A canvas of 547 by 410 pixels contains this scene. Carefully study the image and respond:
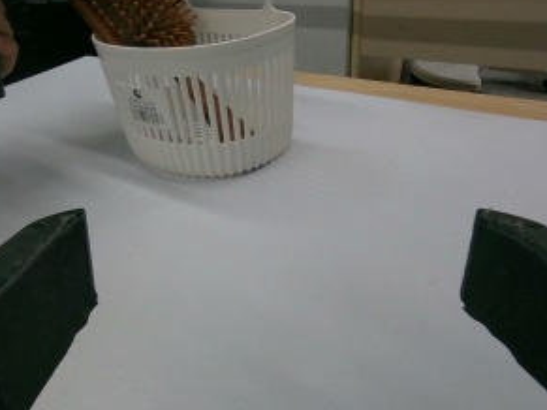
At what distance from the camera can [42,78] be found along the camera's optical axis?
557 millimetres

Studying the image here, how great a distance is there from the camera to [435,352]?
0.187 metres

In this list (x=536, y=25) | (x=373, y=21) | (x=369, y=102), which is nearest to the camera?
(x=369, y=102)

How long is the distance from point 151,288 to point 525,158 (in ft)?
0.913

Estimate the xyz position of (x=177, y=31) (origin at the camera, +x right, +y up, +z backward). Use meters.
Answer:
(-0.076, 0.137, -0.314)

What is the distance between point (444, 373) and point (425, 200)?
12.7 cm

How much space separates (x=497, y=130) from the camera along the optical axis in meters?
0.349

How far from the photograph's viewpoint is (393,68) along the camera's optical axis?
6.200 feet

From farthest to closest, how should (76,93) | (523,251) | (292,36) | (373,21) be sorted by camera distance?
(373,21) → (76,93) → (292,36) → (523,251)

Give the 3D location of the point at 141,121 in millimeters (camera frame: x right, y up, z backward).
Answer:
(-97, 62, -293)

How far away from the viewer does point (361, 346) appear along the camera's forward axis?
0.627ft

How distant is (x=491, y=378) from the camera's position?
0.581ft

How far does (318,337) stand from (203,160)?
158 millimetres

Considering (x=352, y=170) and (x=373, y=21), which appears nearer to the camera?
(x=352, y=170)

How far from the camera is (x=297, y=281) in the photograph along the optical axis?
22.5cm

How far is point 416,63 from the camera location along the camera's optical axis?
192.8cm

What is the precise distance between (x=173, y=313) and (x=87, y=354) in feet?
0.149

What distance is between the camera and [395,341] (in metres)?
0.193

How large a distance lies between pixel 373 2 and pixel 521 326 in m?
1.486

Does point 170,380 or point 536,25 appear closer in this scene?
point 170,380

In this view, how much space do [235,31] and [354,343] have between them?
26.6cm

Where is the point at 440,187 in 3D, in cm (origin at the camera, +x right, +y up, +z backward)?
(11.4, 1.2, -29.0)

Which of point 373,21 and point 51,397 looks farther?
point 373,21
